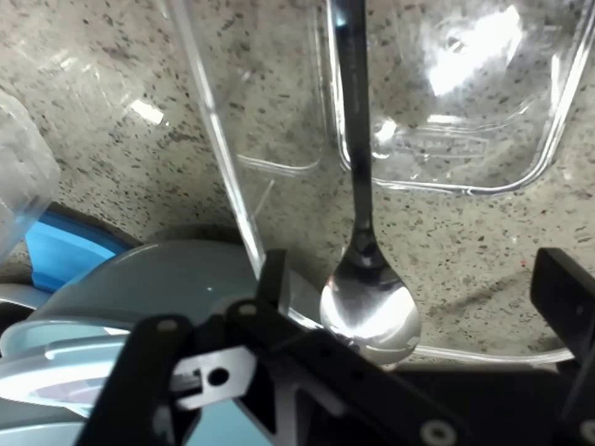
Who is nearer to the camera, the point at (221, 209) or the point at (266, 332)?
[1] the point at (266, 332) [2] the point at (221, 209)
1
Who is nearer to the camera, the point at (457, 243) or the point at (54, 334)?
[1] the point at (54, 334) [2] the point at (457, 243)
1
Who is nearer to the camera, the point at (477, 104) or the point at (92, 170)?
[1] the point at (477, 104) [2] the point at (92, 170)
1
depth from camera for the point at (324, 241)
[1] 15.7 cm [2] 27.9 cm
2
